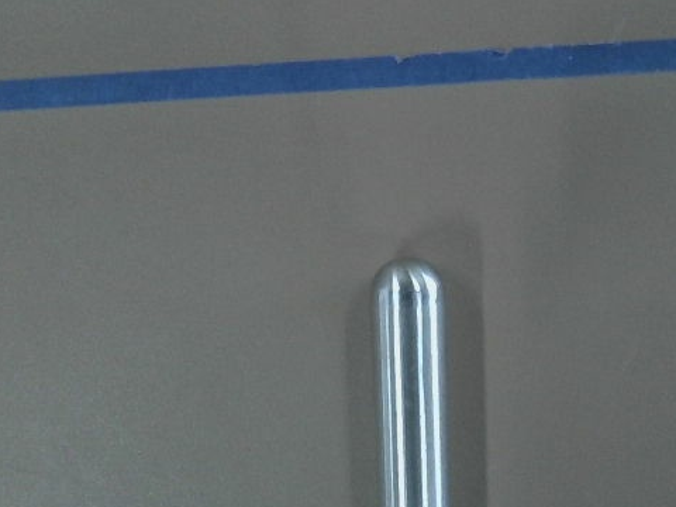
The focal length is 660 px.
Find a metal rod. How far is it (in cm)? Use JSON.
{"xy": [407, 283], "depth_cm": 20.8}
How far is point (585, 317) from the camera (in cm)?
22.3
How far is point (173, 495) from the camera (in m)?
0.242
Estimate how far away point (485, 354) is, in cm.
22.7
